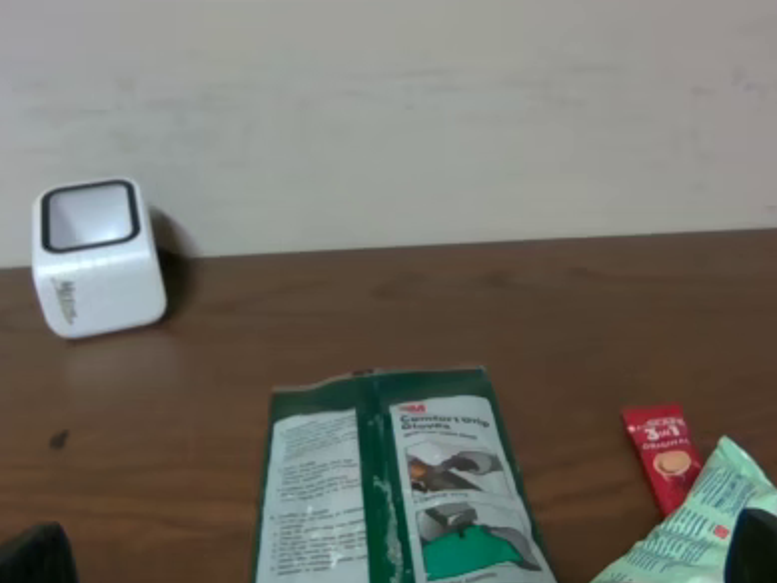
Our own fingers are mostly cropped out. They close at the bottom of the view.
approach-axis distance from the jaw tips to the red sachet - 237 millimetres.
